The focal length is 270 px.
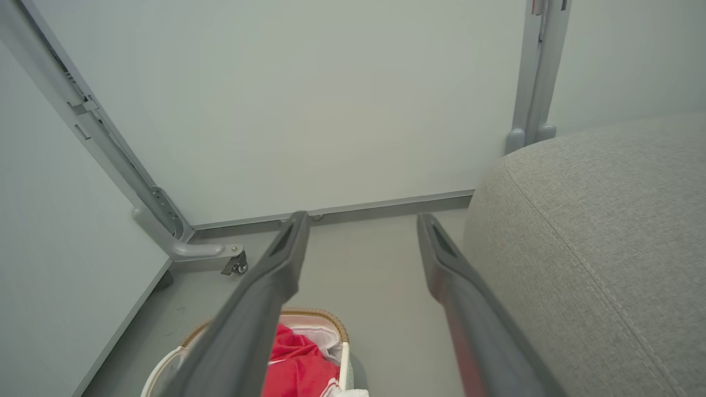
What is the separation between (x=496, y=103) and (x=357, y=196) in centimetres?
40.3

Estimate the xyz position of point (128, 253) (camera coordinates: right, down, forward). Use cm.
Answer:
(-53.4, 13.4, 62.7)

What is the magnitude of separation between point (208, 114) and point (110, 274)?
420 mm

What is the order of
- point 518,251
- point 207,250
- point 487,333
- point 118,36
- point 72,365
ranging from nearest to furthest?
point 487,333 < point 518,251 < point 72,365 < point 118,36 < point 207,250

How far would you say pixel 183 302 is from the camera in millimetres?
719

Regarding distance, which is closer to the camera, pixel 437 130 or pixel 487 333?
pixel 487 333

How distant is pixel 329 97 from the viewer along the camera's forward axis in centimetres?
60.0

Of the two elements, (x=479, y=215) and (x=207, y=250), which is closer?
(x=479, y=215)

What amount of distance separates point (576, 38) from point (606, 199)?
45.0 centimetres

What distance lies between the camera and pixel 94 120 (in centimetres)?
59.4

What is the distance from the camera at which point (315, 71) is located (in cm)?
56.9

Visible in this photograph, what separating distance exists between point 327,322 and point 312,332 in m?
0.046

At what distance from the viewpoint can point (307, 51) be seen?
1.794ft

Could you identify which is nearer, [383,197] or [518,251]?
[518,251]

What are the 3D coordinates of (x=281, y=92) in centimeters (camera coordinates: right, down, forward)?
(-16.0, -23.3, 59.9)

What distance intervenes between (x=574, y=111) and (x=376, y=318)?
0.635 meters

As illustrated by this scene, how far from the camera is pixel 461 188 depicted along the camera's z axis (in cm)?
72.7

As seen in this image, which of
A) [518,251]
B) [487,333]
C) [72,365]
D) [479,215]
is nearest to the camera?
[487,333]

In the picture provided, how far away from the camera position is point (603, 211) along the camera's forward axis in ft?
0.805

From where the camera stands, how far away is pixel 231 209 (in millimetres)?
809

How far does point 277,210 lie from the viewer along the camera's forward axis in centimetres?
80.4

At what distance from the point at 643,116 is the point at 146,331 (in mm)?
1303

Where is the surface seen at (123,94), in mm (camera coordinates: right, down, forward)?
(-534, -241, 609)
